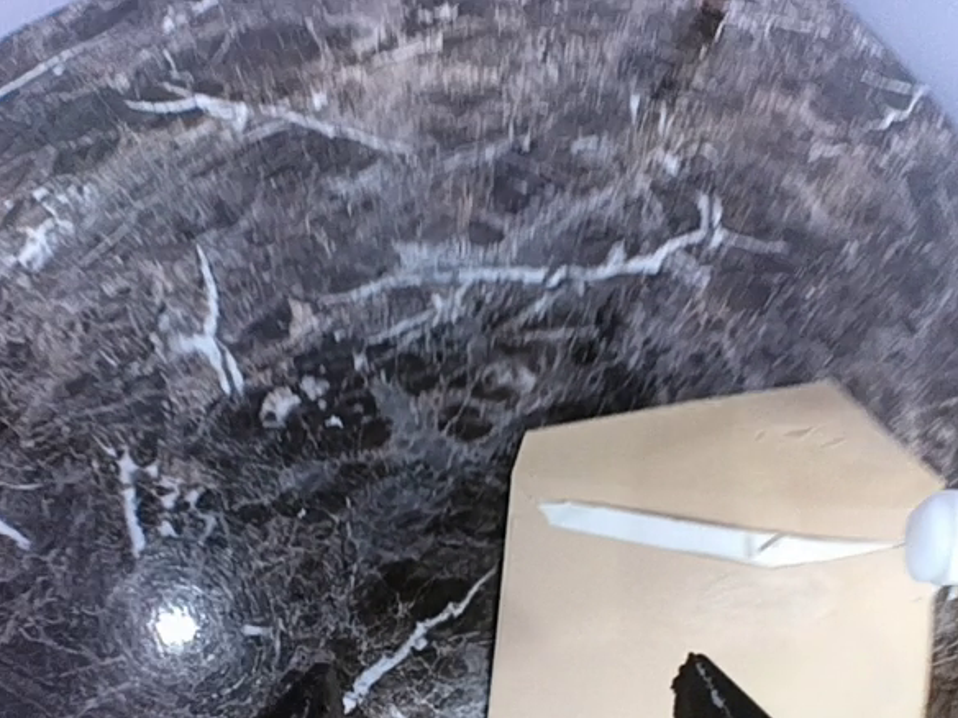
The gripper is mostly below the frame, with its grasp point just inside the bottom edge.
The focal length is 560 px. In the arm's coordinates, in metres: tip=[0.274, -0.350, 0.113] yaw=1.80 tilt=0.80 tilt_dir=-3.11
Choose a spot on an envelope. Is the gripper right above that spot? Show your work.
Envelope: at (824, 640)
Spot straight below the gripper: (458, 646)
Gap right in the picture ≈ 0.153 m
Gap up in the picture ≈ -0.014 m
Picture right, in the arm's axes = (cos(yaw), sin(yaw)) = (cos(1.80), sin(1.80)) = (-0.227, 0.974)
Picture up, in the arm's axes = (-sin(yaw), cos(yaw)) = (-0.974, -0.227)
Move = gap right × picture right + gap up × picture up = 0.153 × (-0.227, 0.974) + (-0.014) × (-0.974, -0.227) = (-0.021, 0.152) m
Goal = tip + move = (0.274, -0.350) + (-0.021, 0.152) = (0.253, -0.198) m
Length of the move = √((-0.021)² + 0.152²) = 0.153 m
Lined up (within 0.02 m)? 0.153 ≥ 0.02, so no
